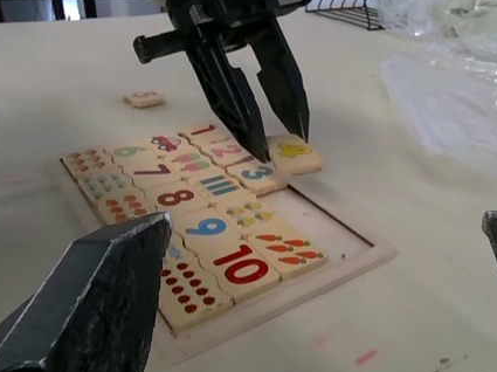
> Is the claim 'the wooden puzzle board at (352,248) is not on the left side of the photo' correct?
yes
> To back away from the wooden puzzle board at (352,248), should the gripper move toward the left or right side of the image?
left
